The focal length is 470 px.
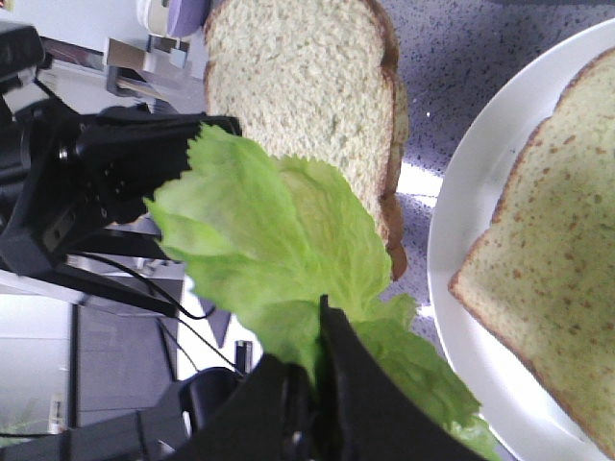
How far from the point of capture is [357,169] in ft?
0.736

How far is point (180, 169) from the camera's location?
26.0 centimetres

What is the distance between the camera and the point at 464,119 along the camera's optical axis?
0.927 feet

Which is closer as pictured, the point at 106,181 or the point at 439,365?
the point at 439,365

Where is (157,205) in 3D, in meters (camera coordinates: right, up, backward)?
(-0.032, 0.003, -0.101)

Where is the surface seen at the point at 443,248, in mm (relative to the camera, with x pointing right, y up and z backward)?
(76, -16, -259)

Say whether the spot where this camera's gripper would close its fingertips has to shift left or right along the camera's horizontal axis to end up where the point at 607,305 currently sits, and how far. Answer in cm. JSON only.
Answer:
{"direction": "right", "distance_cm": 10.9}

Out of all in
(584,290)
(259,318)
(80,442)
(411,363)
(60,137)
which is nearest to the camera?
(259,318)

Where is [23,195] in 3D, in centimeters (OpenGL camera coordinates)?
(-12.9, 1.1, -22.0)

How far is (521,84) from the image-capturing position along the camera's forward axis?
22.8 centimetres

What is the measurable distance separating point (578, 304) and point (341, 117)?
0.412 feet

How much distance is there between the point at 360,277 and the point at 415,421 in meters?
0.071

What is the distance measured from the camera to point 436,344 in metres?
0.275

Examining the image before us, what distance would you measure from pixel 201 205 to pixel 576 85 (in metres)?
0.176

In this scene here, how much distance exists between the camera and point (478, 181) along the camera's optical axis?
10.07 inches

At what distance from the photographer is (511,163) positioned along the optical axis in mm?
244

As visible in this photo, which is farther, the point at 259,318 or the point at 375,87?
the point at 375,87

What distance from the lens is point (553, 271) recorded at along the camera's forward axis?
19.7 centimetres

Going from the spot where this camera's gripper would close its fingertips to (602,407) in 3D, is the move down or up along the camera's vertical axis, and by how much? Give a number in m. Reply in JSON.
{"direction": "down", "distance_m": 0.036}

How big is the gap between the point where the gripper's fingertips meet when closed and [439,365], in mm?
38

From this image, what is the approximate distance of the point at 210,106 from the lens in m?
0.259

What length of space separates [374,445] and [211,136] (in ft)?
0.255

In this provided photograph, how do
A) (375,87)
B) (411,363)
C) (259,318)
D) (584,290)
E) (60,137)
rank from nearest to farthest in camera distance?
(259,318) → (411,363) → (584,290) → (375,87) → (60,137)

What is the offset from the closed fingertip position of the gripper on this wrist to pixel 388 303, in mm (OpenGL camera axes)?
(24, 6, -33)

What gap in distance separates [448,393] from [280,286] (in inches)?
2.29

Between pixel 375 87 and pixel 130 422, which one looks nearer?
pixel 375 87

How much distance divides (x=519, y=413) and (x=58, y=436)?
47.5 centimetres
